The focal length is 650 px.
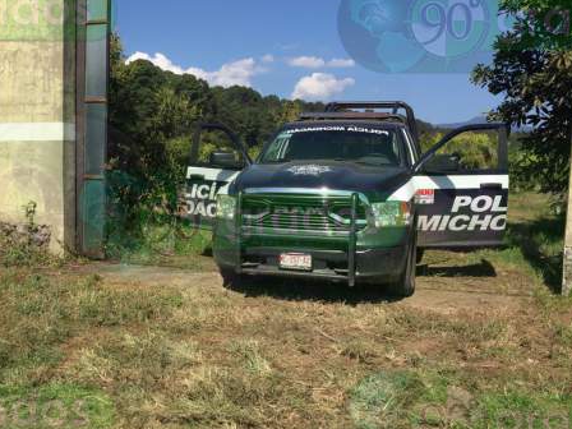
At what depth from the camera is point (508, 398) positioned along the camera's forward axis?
413 cm

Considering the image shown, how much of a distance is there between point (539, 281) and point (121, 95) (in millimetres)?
8617

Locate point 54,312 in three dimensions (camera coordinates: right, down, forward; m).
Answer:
(-2.06, 0.87, 5.66)

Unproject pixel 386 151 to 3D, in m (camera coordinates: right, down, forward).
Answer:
(1.10, -0.70, 7.39)

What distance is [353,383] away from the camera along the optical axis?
14.2 feet

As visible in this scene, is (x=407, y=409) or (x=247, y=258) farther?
(x=247, y=258)

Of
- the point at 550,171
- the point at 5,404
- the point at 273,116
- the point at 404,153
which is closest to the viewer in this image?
the point at 5,404

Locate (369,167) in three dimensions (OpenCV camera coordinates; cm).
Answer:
(86, -48, 693)

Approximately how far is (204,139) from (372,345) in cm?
1398

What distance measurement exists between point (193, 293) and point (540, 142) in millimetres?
5307

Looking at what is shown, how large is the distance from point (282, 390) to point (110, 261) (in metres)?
5.02

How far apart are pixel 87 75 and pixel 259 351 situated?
4974 mm

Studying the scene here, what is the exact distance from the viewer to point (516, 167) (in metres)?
9.86

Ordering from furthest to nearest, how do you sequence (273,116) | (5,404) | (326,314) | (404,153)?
1. (273,116)
2. (404,153)
3. (326,314)
4. (5,404)

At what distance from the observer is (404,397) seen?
4.09m

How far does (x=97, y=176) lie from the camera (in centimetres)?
837

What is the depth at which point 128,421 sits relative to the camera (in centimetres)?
363

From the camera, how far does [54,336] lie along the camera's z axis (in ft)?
16.5

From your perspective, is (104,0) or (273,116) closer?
(104,0)

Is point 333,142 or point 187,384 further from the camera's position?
point 333,142

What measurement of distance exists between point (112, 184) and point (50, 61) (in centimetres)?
236

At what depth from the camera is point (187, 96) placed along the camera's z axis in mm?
14057

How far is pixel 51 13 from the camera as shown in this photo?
798 cm
